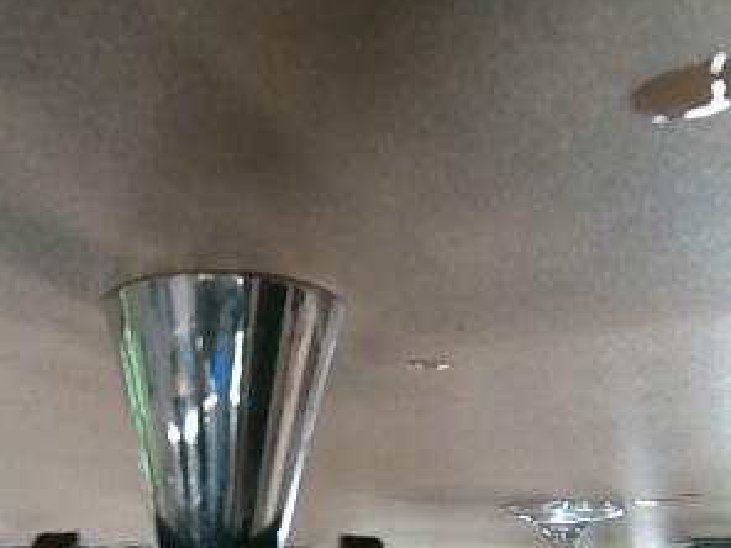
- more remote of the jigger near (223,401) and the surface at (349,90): the jigger near (223,401)
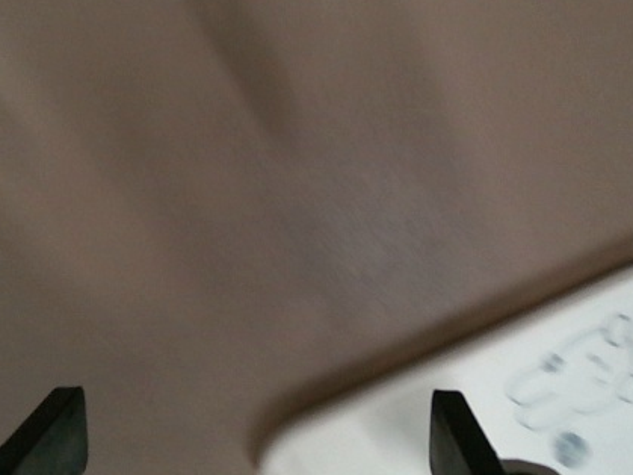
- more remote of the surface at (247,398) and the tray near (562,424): the tray near (562,424)
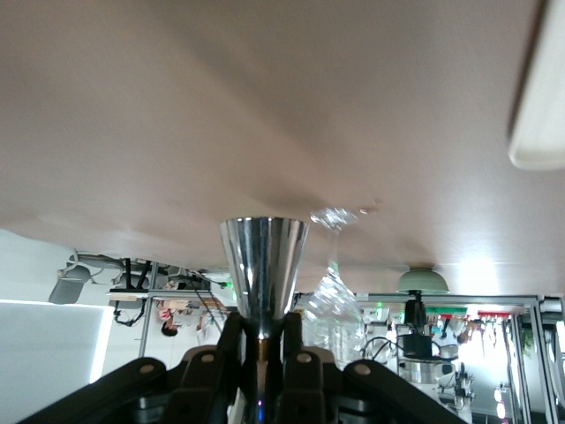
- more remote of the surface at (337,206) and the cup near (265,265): the surface at (337,206)
